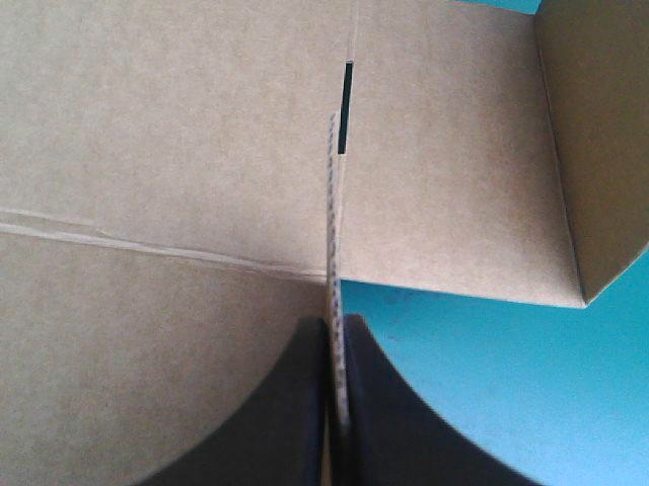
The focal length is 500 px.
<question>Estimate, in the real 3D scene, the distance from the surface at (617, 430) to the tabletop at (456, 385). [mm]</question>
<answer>Straight line: 101 millimeters.</answer>
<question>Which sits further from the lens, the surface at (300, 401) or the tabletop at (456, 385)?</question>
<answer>The tabletop at (456, 385) is farther.</answer>
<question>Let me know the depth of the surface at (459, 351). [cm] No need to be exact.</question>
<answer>Approximately 27 centimeters.</answer>
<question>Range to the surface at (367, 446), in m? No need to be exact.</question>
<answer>I'd say 0.07 meters.</answer>
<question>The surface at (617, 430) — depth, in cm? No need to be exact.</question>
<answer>Roughly 28 centimeters from the viewpoint.</answer>
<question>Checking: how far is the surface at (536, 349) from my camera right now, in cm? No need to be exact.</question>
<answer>The depth is 29 centimeters.</answer>
